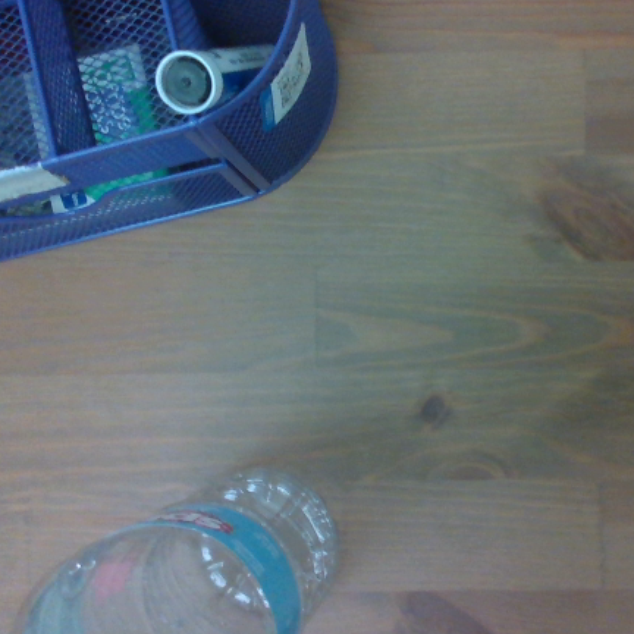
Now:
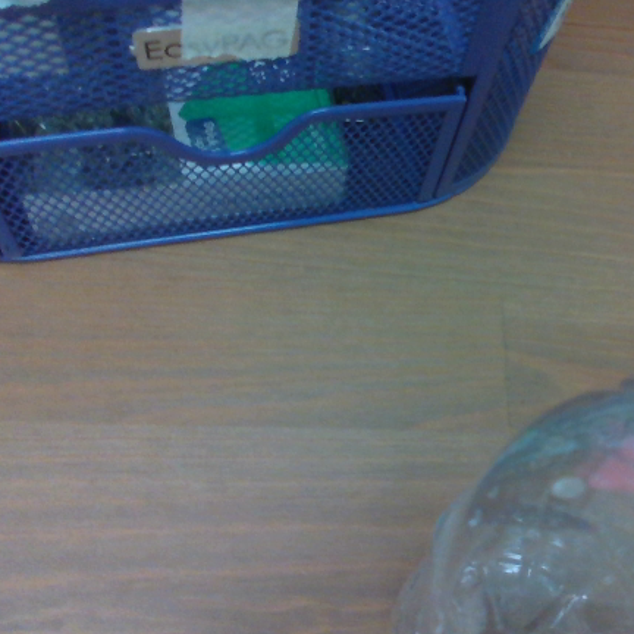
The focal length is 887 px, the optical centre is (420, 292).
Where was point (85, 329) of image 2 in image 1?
[22, 310]
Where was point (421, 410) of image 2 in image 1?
[254, 356]
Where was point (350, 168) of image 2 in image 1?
[174, 195]
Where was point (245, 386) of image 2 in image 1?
[131, 345]
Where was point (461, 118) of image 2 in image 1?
[234, 169]
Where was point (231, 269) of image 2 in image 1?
[115, 258]
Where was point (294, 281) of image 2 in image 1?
[161, 264]
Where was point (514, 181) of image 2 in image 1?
[331, 165]
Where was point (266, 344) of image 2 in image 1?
[143, 314]
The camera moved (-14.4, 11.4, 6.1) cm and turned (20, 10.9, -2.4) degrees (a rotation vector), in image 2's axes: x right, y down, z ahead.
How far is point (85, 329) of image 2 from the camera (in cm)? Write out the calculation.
Same point in image 1: (22, 310)
Lens distortion: small
Without the rotation = (22, 310) rotated by (-20, -10.9, 2.4) degrees = (-252, 634)
Shift in x = -252 - 85 = -337 px
Pixels from centre = -252 - 420 = -672 px
Depth = (focal length * move right - pixels from centre * move ahead) / shift = (887 * (-14.4) - (-672) * 6.1) / (-337) = (-12772.8 - (-4099.2)) / (-337) = -8673.6 / (-337) = 25.7 cm
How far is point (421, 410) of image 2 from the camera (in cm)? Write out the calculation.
Same point in image 1: (254, 356)
Lens distortion: small
Without the rotation = (254, 356) rotated by (-20, -10.9, 2.4) degrees = (33, 692)
Shift in x = 33 - 421 = -388 px
Pixels from centre = 33 - 420 = -387 px
Depth = (focal length * move right - pixels from centre * move ahead) / shift = (887 * (-14.4) - (-387) * 6.1) / (-388) = (-12772.8 - (-2360.7)) / (-388) = -10412.1 / (-388) = 26.8 cm
